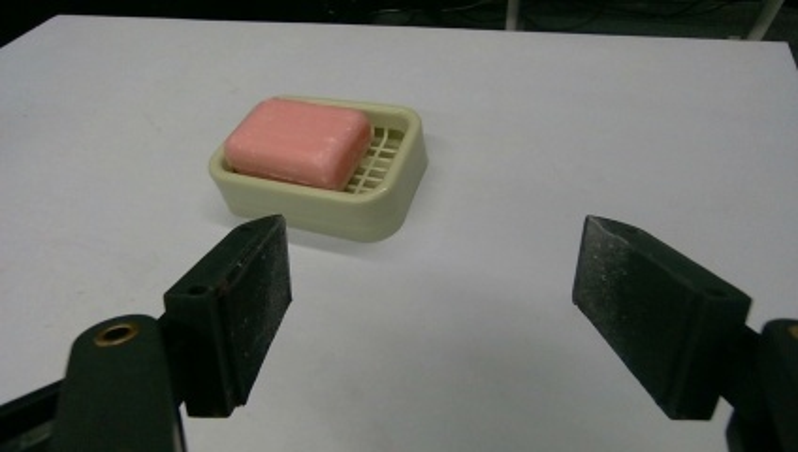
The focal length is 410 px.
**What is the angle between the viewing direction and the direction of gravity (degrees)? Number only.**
39

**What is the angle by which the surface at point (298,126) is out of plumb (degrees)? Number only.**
87

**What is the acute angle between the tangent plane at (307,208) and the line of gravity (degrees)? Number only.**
5

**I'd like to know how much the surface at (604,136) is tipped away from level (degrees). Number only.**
0

